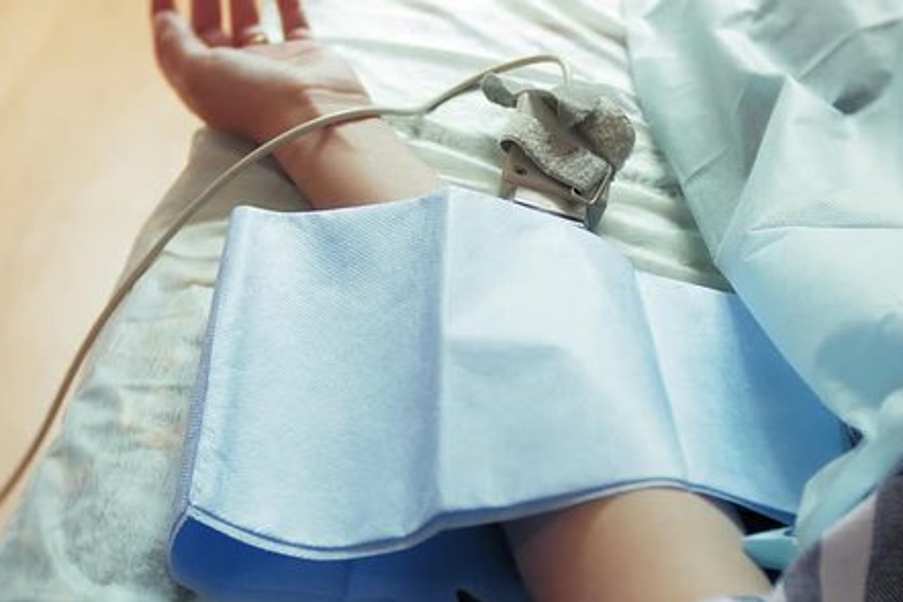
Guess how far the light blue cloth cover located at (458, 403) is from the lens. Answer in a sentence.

The distance from the camera to the light blue cloth cover located at (458, 403) comes out to 88.7 centimetres.

